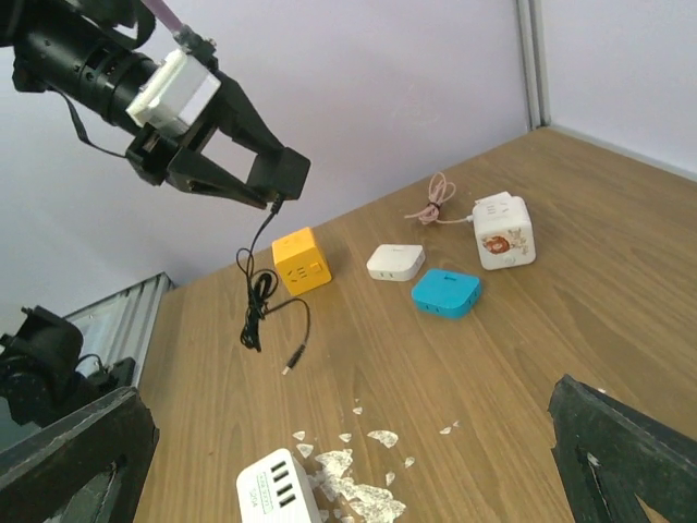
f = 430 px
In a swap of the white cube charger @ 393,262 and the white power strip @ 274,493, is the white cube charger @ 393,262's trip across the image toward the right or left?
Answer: left
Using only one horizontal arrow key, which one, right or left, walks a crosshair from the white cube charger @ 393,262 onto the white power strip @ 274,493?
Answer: left
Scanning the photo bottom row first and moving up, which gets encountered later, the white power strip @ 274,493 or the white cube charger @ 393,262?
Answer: the white cube charger
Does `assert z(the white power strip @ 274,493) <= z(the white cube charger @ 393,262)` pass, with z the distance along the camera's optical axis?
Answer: yes
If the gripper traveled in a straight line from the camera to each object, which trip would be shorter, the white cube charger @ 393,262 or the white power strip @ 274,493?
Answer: the white power strip
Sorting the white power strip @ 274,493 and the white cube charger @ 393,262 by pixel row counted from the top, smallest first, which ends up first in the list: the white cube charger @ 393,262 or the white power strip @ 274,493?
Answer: the white cube charger
